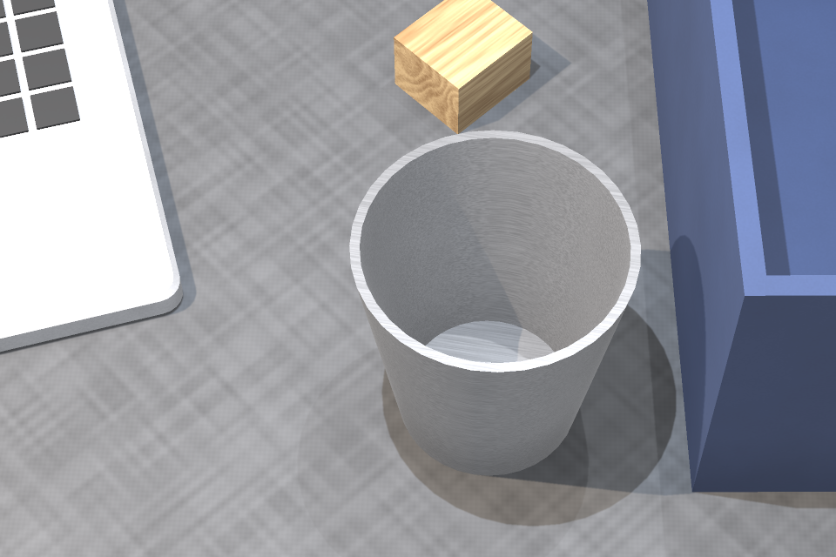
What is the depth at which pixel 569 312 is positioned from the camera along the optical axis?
59.5 cm

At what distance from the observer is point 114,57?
677 millimetres

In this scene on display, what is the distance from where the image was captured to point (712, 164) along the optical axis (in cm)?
54.3

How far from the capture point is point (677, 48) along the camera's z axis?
2.036ft

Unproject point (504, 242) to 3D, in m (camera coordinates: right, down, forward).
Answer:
(0.028, -0.012, 0.591)

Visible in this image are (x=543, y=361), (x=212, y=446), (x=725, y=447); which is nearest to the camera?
(x=543, y=361)

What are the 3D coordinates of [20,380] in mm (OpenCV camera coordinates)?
(-135, 35, 615)

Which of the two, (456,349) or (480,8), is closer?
(456,349)

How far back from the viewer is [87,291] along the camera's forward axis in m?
0.620

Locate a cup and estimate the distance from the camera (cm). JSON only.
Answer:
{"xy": [493, 291], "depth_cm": 61.0}

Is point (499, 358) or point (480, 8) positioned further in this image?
point (480, 8)

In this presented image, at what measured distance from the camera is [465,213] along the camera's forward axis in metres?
0.580

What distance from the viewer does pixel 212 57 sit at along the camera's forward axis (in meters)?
0.692

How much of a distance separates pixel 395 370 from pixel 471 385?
33mm

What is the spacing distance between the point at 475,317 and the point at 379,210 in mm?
84

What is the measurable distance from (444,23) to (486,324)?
0.390ft

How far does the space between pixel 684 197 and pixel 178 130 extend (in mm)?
193

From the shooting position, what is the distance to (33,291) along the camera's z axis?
24.41 inches
